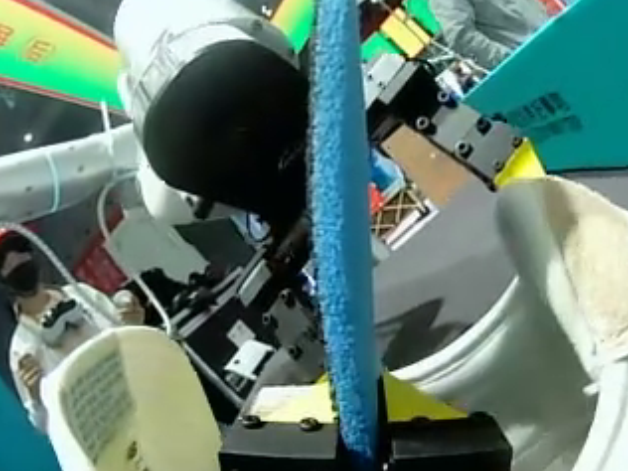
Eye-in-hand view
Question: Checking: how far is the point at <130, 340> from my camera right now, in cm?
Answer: 12

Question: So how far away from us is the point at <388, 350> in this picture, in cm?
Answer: 43

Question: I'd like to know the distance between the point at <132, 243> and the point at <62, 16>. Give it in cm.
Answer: 339

